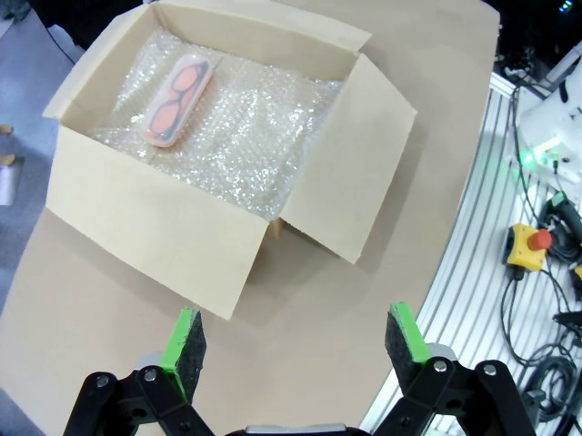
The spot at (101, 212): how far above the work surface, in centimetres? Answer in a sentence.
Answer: Its height is 6.2 centimetres.
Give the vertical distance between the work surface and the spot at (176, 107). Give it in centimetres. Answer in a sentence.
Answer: Its height is 3.0 centimetres.
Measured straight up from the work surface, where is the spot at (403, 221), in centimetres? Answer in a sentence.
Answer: Its height is 0.0 centimetres.
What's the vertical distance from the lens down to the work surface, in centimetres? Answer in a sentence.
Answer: It's 43.1 centimetres up.
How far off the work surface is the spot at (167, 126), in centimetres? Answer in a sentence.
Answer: It's 2.8 centimetres up.
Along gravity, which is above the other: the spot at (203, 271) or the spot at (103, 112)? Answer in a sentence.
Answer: It's the spot at (203, 271).
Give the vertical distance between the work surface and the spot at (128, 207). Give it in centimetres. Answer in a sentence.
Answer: It's 7.4 centimetres up.
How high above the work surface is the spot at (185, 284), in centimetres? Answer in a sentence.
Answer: It's 5.3 centimetres up.
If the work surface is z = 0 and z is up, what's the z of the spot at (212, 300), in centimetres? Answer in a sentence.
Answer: It's 5.3 centimetres up.
